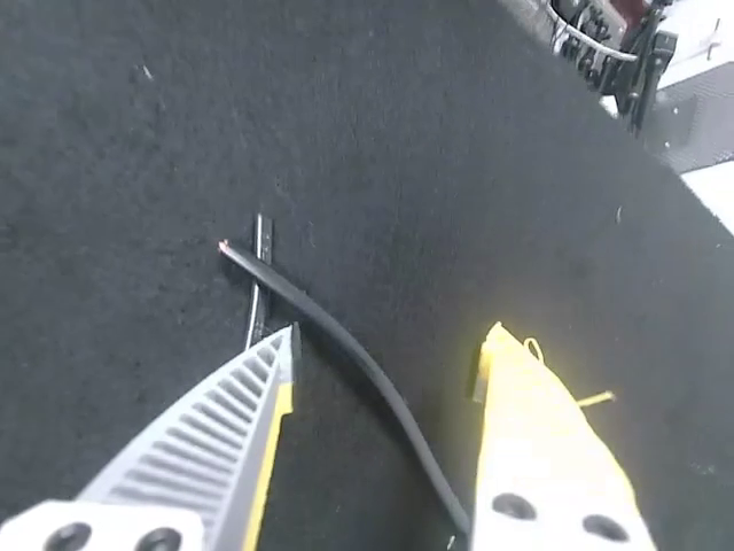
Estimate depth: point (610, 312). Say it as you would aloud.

seven inches

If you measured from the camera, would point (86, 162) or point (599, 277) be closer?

point (86, 162)

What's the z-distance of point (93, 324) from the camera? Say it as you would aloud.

five inches

